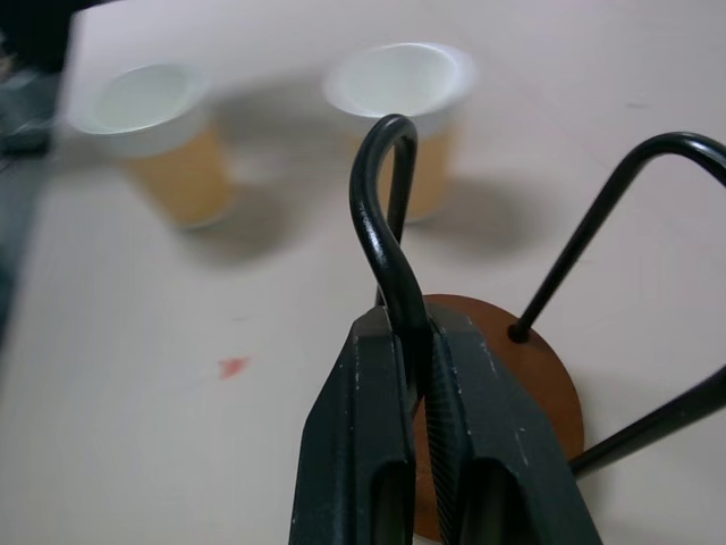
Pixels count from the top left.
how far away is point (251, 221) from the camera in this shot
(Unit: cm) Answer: About 30.8 centimeters.
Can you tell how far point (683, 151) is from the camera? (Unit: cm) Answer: About 9.4 centimeters from the camera.
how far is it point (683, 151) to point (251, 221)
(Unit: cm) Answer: Close to 25.6 centimeters.
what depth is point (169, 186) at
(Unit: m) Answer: About 0.276 meters from the camera.
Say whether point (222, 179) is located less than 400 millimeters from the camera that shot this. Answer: yes
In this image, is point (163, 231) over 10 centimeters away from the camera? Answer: yes
